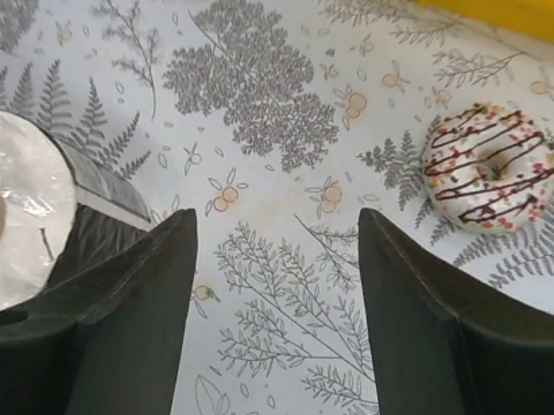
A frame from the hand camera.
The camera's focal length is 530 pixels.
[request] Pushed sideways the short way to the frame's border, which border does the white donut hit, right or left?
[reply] right
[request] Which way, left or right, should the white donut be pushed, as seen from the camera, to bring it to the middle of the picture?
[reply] left
